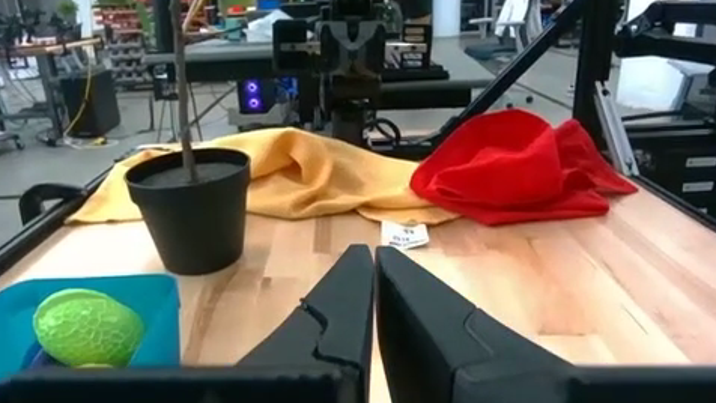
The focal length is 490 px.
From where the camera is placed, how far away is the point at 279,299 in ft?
1.50

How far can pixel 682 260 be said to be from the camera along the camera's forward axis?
0.49 meters

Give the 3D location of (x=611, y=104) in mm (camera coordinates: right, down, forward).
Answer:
(394, -152, 776)

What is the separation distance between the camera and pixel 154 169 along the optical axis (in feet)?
1.73

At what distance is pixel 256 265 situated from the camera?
515mm

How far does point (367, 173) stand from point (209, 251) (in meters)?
0.27

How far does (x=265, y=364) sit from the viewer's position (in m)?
0.06

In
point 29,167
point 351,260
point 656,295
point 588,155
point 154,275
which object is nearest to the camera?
point 351,260

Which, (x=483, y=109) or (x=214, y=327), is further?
(x=483, y=109)

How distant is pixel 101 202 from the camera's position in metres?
0.65

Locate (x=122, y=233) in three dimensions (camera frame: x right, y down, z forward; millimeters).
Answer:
(-292, 40, 586)

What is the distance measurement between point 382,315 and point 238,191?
0.42 m

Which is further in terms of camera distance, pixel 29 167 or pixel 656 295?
pixel 29 167

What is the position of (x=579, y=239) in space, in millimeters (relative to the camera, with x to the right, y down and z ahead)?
(235, 40, 535)

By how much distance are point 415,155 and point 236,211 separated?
40.2 cm

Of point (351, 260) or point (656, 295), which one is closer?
point (351, 260)

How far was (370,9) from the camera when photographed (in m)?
0.53

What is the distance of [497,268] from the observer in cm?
49.2

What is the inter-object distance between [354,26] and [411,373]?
1.719ft

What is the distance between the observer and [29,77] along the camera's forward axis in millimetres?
4167

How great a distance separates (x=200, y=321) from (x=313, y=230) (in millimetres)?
186

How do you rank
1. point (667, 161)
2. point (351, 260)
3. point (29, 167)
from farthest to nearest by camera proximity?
point (29, 167), point (667, 161), point (351, 260)

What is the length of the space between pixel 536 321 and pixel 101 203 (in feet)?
1.84
